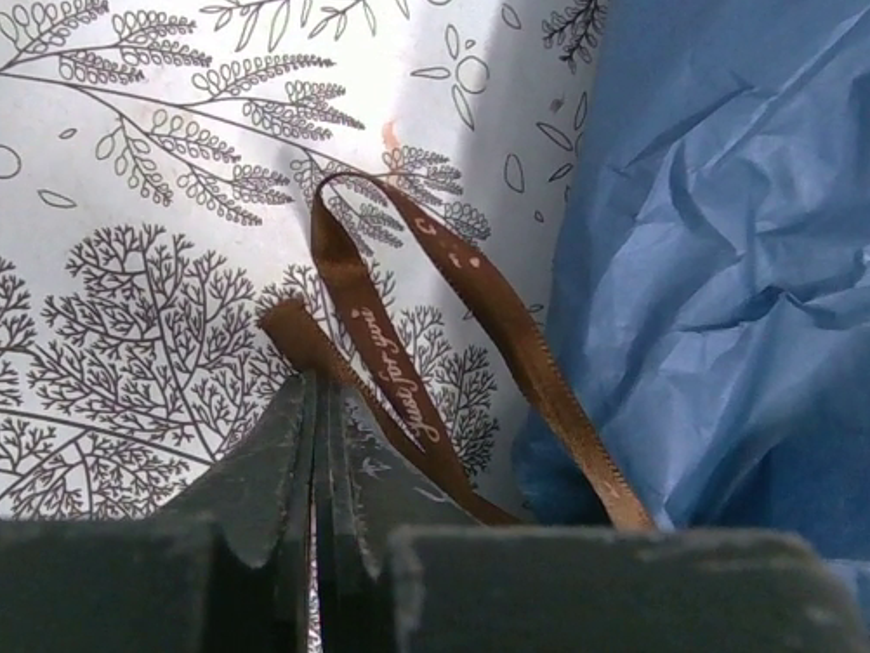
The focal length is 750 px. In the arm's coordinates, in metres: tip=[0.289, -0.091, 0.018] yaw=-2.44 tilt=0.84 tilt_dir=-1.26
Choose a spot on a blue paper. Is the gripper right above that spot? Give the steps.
Blue paper: pixel (811, 230)
Spot straight below the gripper: (308, 391)
Offset right in the picture: about 0.068 m
Offset up in the picture: about 0.036 m
Picture right, in the arm's axes = (cos(yaw), sin(yaw)) = (cos(-2.44), sin(-2.44)) = (-0.764, -0.645)
Picture up, in the arm's axes = (-sin(yaw), cos(yaw)) = (0.645, -0.764)
Move = offset right * picture right + offset up * picture up = 0.068 * (-0.764, -0.645) + 0.036 * (0.645, -0.764) = (-0.029, -0.071) m
New position = tip + move = (0.289, -0.091) + (-0.029, -0.071) = (0.260, -0.162) m
Length of the move = sqrt((-0.029)^2 + (-0.071)^2) = 0.077 m
Lined up (within 0.02 m)? 0.077 >= 0.02, so no
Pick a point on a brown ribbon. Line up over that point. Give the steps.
Brown ribbon: pixel (382, 348)
Spot straight below the gripper: (308, 391)
Offset right in the picture: about 0.014 m
Offset up in the picture: about 0.009 m
Picture right, in the arm's axes = (cos(yaw), sin(yaw)) = (cos(-2.44), sin(-2.44)) = (-0.764, -0.645)
Picture up, in the arm's axes = (-sin(yaw), cos(yaw)) = (0.645, -0.764)
Move = offset right * picture right + offset up * picture up = 0.014 * (-0.764, -0.645) + 0.009 * (0.645, -0.764) = (-0.005, -0.016) m
New position = tip + move = (0.289, -0.091) + (-0.005, -0.016) = (0.284, -0.107) m
Length of the move = sqrt((-0.005)^2 + (-0.016)^2) = 0.017 m
Lined up already (within 0.02 m)? 0.017 < 0.02, so yes
